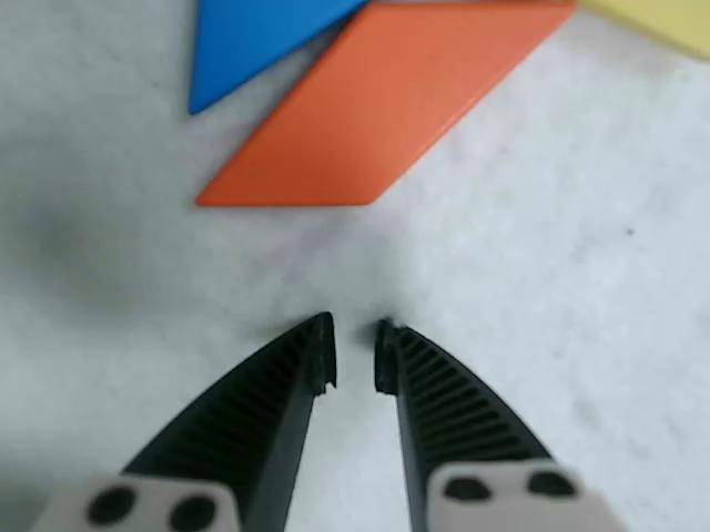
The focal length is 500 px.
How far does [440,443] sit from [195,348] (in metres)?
0.07

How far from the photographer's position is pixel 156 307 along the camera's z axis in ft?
0.39

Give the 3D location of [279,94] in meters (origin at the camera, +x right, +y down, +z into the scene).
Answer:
(-0.017, -0.034, 0.098)

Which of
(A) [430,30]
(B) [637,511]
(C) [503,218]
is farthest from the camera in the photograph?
(B) [637,511]

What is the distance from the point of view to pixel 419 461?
84 mm

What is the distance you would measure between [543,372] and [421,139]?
0.222 ft

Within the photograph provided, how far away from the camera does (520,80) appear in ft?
0.32

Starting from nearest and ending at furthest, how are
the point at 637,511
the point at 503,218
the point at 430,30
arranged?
the point at 430,30
the point at 503,218
the point at 637,511

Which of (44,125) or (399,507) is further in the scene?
(399,507)

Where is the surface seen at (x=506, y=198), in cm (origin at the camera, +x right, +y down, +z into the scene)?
(3.0, -1.4, 10.6)

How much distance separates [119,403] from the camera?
130mm

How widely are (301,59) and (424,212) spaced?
0.04 meters

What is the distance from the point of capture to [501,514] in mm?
68

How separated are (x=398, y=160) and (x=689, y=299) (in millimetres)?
76

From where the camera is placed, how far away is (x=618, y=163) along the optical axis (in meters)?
0.10

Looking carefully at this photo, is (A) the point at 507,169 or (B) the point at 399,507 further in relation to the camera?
(B) the point at 399,507

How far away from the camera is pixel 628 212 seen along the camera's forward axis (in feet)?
0.35

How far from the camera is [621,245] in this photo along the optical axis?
110 mm

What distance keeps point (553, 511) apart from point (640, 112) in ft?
0.25

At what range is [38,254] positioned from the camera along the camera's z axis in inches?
4.47

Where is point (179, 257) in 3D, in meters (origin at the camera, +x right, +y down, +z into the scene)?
(-0.042, -0.002, 0.113)

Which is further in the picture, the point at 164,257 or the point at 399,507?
the point at 399,507

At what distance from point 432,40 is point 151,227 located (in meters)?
0.07
